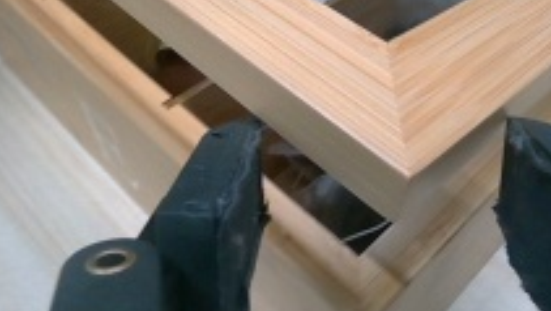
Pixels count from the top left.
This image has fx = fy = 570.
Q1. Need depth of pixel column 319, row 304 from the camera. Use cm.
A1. 11.6 centimetres

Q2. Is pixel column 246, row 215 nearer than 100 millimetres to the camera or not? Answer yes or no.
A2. yes

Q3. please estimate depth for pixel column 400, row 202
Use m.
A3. 0.085 metres

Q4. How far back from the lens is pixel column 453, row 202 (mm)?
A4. 122 millimetres

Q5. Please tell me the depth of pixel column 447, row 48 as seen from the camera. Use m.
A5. 0.103 metres

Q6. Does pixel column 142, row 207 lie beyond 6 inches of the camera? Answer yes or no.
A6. yes

